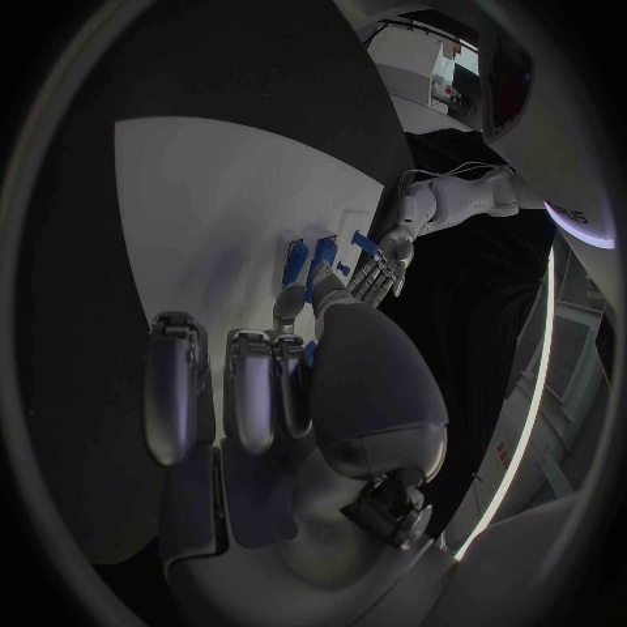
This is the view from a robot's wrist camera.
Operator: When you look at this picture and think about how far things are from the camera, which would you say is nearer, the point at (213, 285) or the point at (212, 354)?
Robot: The point at (213, 285)
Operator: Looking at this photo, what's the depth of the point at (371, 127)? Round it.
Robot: About 7 inches
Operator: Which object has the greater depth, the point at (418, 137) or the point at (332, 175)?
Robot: The point at (418, 137)
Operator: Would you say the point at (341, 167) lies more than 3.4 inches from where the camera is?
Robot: Yes
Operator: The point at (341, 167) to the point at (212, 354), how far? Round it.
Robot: About 9 inches
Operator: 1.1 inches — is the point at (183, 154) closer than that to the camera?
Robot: No
